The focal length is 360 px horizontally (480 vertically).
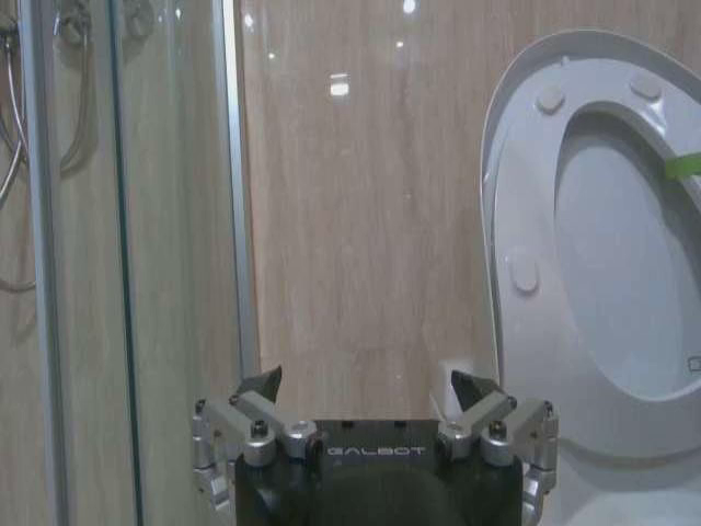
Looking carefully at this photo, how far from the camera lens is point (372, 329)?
77.8 cm

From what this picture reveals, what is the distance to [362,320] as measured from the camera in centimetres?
78.0

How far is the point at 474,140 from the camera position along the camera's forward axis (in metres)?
0.789

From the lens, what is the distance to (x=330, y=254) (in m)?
0.790

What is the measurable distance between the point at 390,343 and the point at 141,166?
23.74 inches

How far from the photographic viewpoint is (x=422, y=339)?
30.48 inches

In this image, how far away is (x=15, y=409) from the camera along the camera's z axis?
74.8 centimetres

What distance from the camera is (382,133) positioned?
802 mm

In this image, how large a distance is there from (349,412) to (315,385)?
0.284 ft

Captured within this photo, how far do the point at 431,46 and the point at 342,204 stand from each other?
0.345 metres

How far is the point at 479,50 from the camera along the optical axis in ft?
2.654

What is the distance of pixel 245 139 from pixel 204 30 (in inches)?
7.74

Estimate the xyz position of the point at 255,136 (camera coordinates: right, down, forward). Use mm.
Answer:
(-230, -231, 796)

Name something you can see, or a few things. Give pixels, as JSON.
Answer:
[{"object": "lid", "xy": [526, 275]}]

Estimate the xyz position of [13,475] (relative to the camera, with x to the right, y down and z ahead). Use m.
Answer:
(-0.726, 0.319, 0.741)
